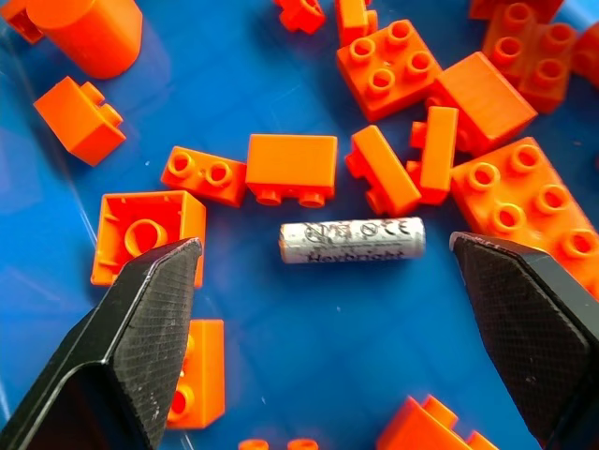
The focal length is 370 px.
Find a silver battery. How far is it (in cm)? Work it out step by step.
Position in the image: (377, 239)
Opposite edges: (279, 244), (424, 237)
Size in the image = √((424 − 279)² + (244 − 237)²) = 145 px
Physical size ≈ 4.7 cm
Distance = focal length × physical size / size in the image = 370 × 4.7 / 145 = 12.0 cm
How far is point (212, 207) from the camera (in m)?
0.142
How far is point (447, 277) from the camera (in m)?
0.123
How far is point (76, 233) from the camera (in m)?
0.136
